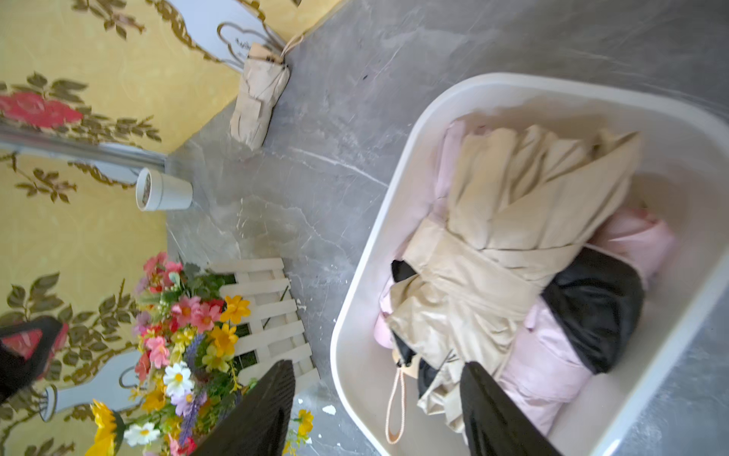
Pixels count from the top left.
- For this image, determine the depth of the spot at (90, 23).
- 40.2 cm
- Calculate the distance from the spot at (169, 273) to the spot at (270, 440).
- 32.9 cm
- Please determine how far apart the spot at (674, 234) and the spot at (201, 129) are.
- 84.2 cm
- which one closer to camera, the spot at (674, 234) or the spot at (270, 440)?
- the spot at (270, 440)
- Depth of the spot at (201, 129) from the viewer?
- 66.5 cm
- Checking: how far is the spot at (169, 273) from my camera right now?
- 32.1 cm
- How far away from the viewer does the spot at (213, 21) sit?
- 43.4 cm
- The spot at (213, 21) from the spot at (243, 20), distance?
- 4.8 cm
